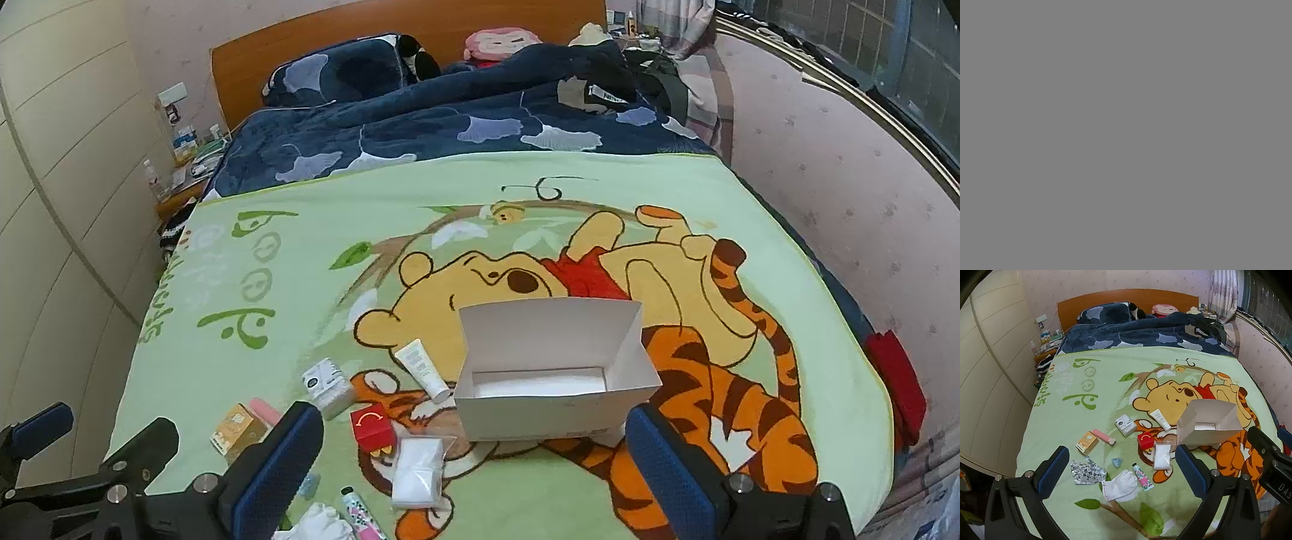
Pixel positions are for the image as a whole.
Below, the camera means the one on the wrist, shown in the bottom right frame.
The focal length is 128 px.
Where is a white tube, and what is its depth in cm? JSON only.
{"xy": [1160, 420], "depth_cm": 49.9}
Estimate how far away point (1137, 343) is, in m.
0.893
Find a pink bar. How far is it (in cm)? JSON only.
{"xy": [1103, 436], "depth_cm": 48.0}
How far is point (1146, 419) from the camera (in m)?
0.529
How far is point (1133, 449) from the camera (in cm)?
46.8
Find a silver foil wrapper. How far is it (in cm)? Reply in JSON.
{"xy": [1085, 471], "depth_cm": 38.2}
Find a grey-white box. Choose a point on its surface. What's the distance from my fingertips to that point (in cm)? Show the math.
Where the fingertips would meet: pixel (1122, 442), depth: about 13.1 cm
Grey-white box: pixel (1125, 425), depth: about 49.0 cm
Forward = object depth - fingertip depth = 49.0 - 13.1 = 35.9 cm
Right of the fingertips: about 1.2 cm
Down from the fingertips: about 2.9 cm
Total distance = sqrt(forward^2 + right^2 + down^2) = sqrt(35.9^2 + 1.2^2 + 2.9^2) = 36.0 cm
